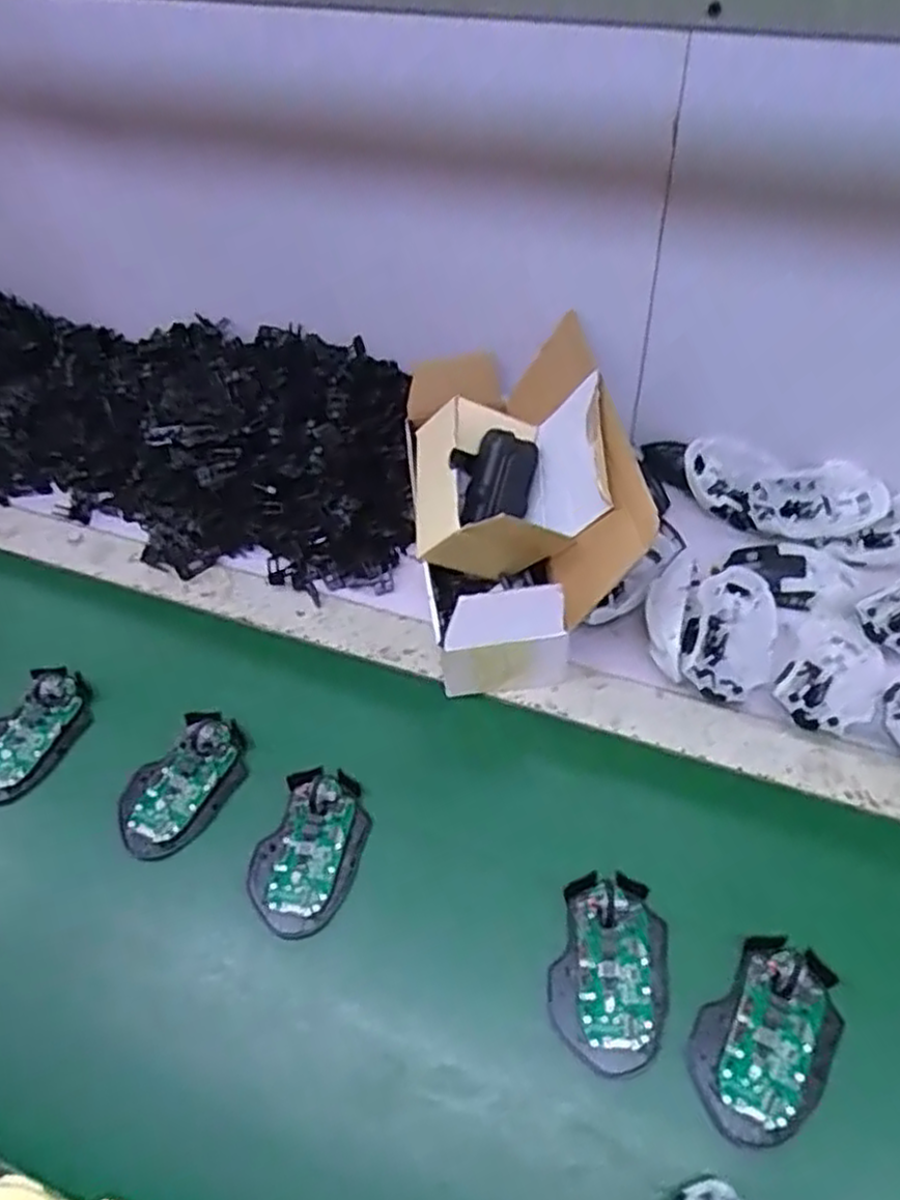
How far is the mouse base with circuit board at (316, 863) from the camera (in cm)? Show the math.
Edge pixels: (347, 774), (273, 933)
Real span ≈ 12.6 cm
Span in the image = √((347 - 273)² + (933 - 774)²) = 175 px
Focal length ≈ 790 px
Depth = focal length × real span / span in the image = 790 × 12.6 / 175 = 56.9 cm
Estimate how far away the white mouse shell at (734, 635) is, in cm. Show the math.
Edge pixels: (729, 567), (729, 704)
Real span ≈ 10.9 cm
Span in the image = 704 - 567 = 137 px
Depth = focal length × real span / span in the image = 790 × 10.9 / 137 = 62.9 cm
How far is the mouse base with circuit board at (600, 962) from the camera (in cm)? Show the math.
Edge pixels: (616, 871), (616, 1077)
Real span ≈ 13.1 cm
Span in the image = 1077 - 871 = 206 px
Depth = focal length × real span / span in the image = 790 × 13.1 / 206 = 50.2 cm
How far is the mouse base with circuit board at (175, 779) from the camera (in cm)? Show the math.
Edge pixels: (237, 723), (128, 851)
Real span ≈ 12.8 cm
Span in the image = √((237 - 128)² + (851 - 723)²) = 168 px
Depth = focal length × real span / span in the image = 790 × 12.8 / 168 = 60.2 cm
